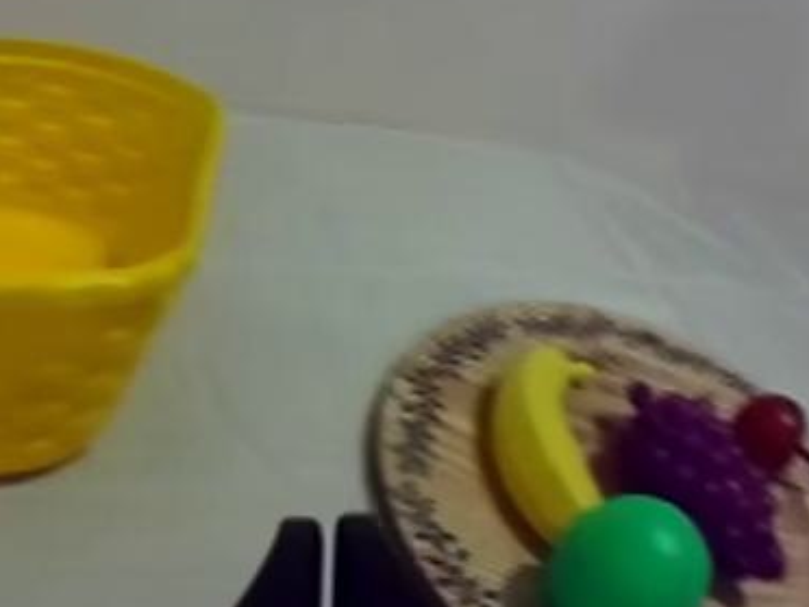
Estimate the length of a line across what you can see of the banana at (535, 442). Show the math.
Real span ~ 4.4 cm
Edge pixels: (490, 446), (577, 440)
Apparent span = sqrt((577 - 490)**2 + (446 - 440)**2) = 87 px
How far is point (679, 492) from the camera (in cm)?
38.1
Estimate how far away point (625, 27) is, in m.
0.721
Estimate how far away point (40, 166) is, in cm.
47.2
